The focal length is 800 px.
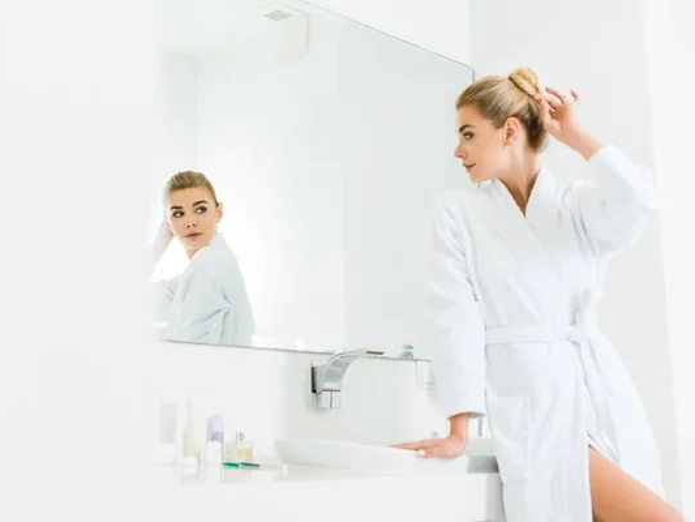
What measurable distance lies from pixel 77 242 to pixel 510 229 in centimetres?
164

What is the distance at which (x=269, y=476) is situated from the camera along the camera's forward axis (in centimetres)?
140

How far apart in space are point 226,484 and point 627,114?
5.34ft

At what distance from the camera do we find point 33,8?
262 millimetres

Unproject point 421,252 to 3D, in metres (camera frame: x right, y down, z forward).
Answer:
(0.22, -0.02, 2.34)

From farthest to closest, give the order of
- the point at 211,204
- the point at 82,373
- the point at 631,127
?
the point at 631,127 → the point at 211,204 → the point at 82,373

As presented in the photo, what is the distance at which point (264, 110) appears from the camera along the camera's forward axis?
1.97m

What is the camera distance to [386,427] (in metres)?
2.10

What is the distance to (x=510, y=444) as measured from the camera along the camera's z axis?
162cm

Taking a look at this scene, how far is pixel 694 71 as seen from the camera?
2292 mm

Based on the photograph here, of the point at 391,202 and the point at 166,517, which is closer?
the point at 166,517

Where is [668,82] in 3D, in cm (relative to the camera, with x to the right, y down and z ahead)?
(88, -49, 219)

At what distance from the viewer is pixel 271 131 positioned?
1974mm

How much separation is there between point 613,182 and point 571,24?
0.89m

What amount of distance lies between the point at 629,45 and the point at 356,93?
76cm

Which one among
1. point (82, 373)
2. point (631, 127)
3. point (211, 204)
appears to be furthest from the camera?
point (631, 127)

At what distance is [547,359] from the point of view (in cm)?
169

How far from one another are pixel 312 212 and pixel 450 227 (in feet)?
1.20

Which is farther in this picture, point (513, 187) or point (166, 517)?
point (513, 187)

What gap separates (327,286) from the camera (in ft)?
6.67

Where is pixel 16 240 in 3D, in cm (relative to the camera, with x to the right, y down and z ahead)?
(-10, -1, 25)

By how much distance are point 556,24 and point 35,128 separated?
2.37 metres
